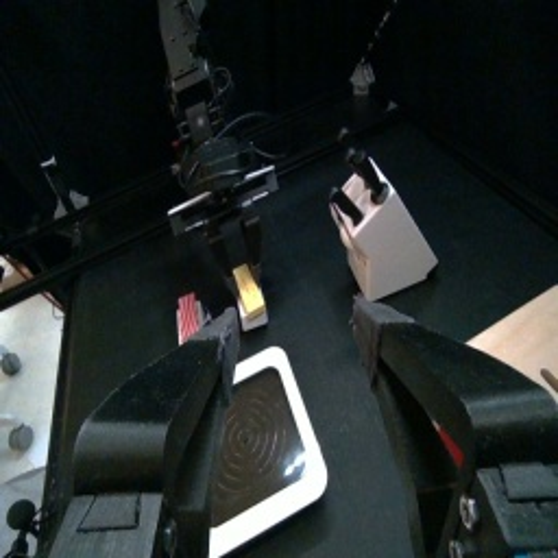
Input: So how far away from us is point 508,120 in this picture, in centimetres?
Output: 56.7
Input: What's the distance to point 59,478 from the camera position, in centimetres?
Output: 42.5
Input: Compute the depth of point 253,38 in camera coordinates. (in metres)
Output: 0.805
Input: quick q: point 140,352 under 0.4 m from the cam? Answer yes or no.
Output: no
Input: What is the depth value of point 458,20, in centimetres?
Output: 60.1
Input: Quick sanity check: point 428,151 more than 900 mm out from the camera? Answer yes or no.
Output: no
